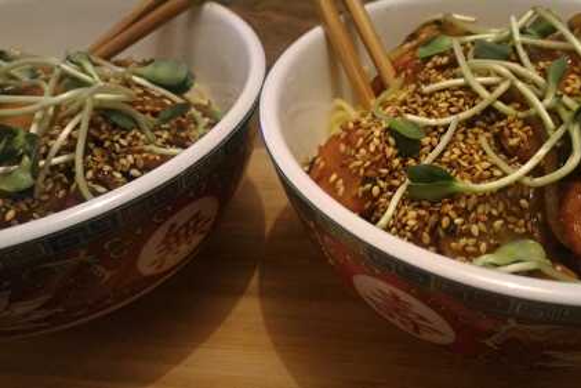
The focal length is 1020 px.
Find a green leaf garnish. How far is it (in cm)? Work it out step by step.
Location: (522, 260)
Edges: (475, 258), (578, 280)
Size in pixels = √((578 − 475)² + (280 − 258)²) = 105 px
Real size ≈ 3.6 cm
Depth = focal length × real size ÷ size in pixels = 1020 × 3.6 ÷ 105 = 35.0 cm
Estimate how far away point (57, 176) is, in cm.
40.1
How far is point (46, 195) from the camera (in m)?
0.396
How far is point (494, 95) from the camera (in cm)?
38.5
